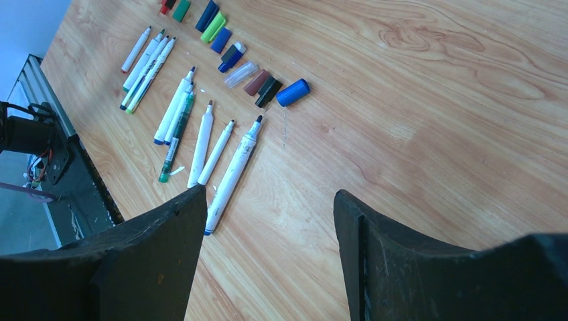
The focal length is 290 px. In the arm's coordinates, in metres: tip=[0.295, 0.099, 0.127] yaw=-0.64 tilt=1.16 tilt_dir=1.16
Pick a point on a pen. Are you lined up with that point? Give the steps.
Pen: at (164, 175)
Going straight down, the gripper lands at: (337, 205)
Gap right in the picture ≈ -0.221 m
Gap up in the picture ≈ 0.045 m
Picture right, in the arm's axes = (cos(yaw), sin(yaw)) = (cos(-0.64), sin(-0.64)) = (0.802, -0.597)
Picture up, in the arm's axes = (-sin(yaw), cos(yaw)) = (0.597, 0.802)
Move = gap right × picture right + gap up × picture up = -0.221 × (0.802, -0.597) + 0.045 × (0.597, 0.802) = (-0.150, 0.168) m
Goal = tip + move = (0.295, 0.099) + (-0.150, 0.168) = (0.145, 0.267) m
Distance to move = √((-0.150)² + 0.168²) = 0.225 m
Lined up (within 0.02 m)? 0.225 ≥ 0.02, so no
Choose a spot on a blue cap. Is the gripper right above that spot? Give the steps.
Blue cap: at (297, 90)
Going straight down, the gripper lands at: (337, 205)
Gap right in the picture ≈ -0.029 m
Gap up in the picture ≈ 0.108 m
Picture right, in the arm's axes = (cos(yaw), sin(yaw)) = (cos(-0.64), sin(-0.64)) = (0.802, -0.597)
Picture up, in the arm's axes = (-sin(yaw), cos(yaw)) = (0.597, 0.802)
Move = gap right × picture right + gap up × picture up = -0.029 × (0.802, -0.597) + 0.108 × (0.597, 0.802) = (0.041, 0.104) m
Goal = tip + move = (0.295, 0.099) + (0.041, 0.104) = (0.336, 0.203) m
Distance to move = √(0.041² + 0.104²) = 0.112 m
Lined up (within 0.02 m)? 0.112 ≥ 0.02, so no
